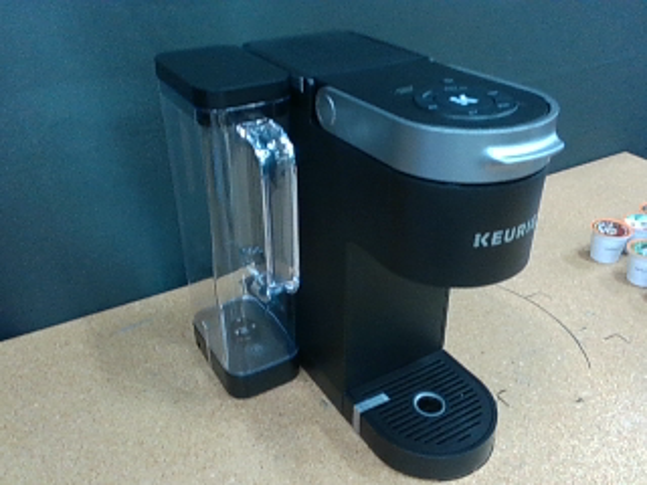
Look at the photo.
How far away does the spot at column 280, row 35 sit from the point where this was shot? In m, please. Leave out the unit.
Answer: 0.675
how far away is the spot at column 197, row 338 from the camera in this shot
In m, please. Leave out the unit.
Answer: 0.653
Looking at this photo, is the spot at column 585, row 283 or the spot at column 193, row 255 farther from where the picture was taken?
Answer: spot at column 585, row 283
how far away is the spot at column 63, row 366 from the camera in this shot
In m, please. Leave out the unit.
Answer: 0.635
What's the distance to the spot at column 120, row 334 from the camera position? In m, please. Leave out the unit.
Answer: 0.678
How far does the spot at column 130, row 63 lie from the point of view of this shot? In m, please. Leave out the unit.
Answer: 0.616
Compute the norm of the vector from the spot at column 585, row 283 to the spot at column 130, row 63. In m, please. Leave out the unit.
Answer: 0.579
